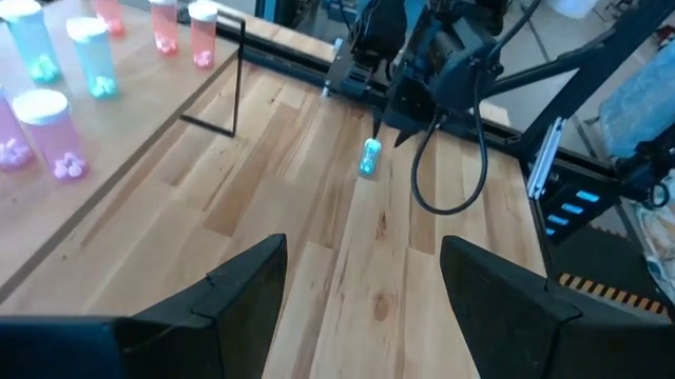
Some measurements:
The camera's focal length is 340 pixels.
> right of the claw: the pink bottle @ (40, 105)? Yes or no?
no
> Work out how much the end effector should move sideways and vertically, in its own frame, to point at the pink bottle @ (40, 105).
left by 192mm; up by 35mm
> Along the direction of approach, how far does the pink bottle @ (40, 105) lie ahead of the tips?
113mm
